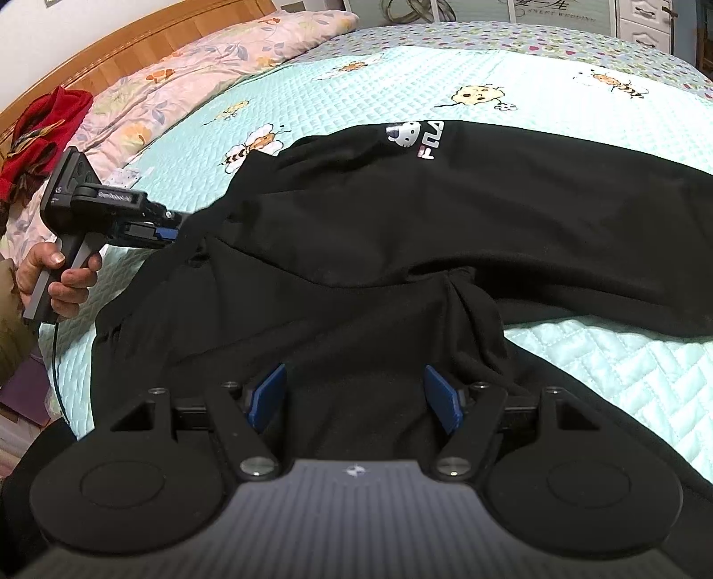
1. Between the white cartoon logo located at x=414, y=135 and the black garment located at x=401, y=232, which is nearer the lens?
black garment
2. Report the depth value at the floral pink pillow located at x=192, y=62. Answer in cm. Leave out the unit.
93.3
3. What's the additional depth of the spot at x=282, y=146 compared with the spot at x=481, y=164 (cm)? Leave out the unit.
15.9
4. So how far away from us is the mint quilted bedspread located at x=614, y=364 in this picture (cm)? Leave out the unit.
14.2
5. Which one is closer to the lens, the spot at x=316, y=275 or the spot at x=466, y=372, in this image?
spot at x=466, y=372
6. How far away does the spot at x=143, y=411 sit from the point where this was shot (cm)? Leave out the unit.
7.4
